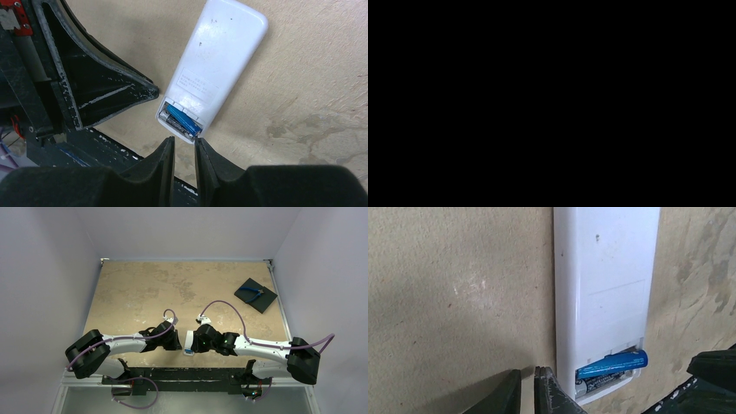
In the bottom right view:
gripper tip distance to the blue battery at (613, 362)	0.05 m.
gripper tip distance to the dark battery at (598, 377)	0.04 m.
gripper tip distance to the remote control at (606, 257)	0.06 m.
